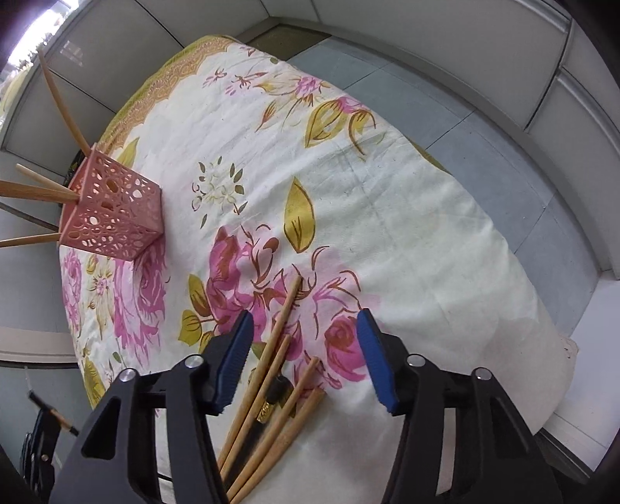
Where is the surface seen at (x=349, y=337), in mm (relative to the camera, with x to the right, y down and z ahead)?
(26, 49, 137)

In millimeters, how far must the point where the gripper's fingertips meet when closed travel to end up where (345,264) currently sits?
42

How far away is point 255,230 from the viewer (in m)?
0.172

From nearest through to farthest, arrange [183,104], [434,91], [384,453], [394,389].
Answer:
[394,389], [384,453], [183,104], [434,91]

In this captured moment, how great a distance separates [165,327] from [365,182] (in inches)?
8.24

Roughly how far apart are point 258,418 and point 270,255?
0.119m

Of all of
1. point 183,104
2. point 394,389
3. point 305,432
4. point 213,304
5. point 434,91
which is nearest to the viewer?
point 394,389

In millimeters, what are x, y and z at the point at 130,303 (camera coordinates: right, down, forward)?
(-199, 53, 214)

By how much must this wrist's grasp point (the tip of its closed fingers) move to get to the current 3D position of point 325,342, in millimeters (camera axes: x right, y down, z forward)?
(11, 17, 12)

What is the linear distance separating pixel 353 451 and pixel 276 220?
17.1cm

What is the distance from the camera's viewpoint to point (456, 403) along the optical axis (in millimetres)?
60

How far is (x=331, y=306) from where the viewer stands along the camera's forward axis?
0.144 meters

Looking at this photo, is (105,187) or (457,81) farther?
(457,81)

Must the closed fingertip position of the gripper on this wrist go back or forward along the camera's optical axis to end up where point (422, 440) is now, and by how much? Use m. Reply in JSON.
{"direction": "back", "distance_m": 0.087}

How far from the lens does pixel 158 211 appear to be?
0.699 feet

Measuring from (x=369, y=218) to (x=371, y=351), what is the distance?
8.3cm

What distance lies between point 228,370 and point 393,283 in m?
0.101

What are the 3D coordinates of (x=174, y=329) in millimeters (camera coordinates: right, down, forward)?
(-117, 65, 184)

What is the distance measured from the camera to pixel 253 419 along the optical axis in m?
0.143

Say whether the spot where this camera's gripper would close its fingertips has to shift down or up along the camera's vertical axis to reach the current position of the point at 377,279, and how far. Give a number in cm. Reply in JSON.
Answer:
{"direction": "up", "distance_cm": 2.3}

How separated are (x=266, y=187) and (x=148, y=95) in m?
0.418

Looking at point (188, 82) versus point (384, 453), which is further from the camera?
point (188, 82)

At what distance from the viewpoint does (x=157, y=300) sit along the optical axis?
198 millimetres

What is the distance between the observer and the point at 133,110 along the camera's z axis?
0.322m

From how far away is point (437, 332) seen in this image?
11.8cm

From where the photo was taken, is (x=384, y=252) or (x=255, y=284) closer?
(x=384, y=252)

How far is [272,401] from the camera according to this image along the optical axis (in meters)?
0.141
